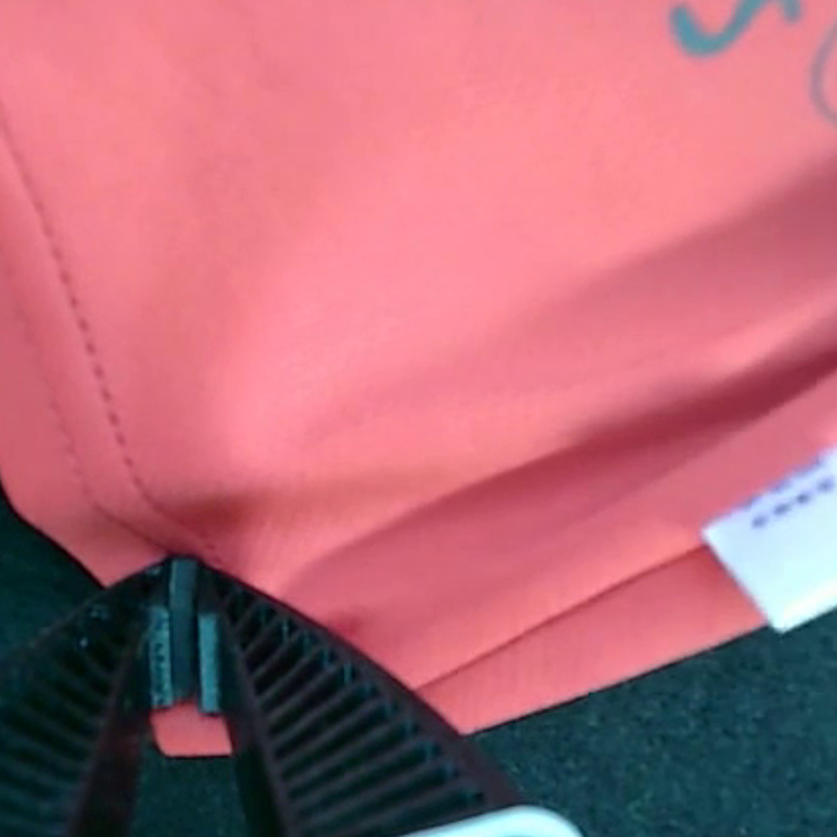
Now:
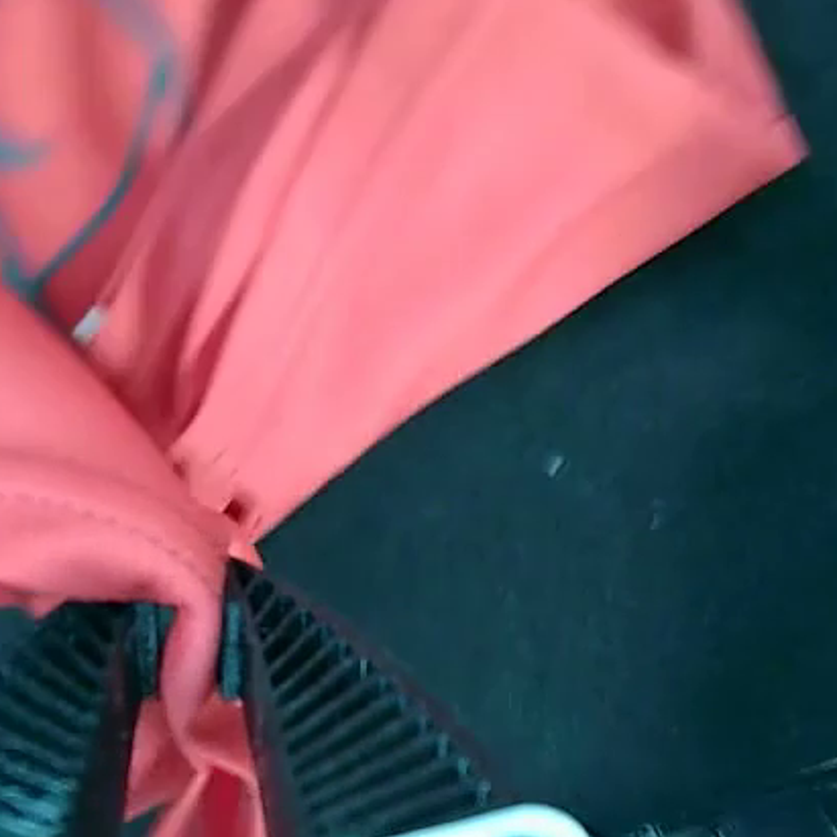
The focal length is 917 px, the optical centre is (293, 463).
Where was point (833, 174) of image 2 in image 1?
out of view
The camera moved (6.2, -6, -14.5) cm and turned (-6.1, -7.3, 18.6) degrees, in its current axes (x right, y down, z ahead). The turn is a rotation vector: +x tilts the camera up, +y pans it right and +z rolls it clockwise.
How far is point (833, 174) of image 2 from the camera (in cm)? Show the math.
Same point in image 1: out of view, so can't triangulate
Depth by eye: about 20.3 cm
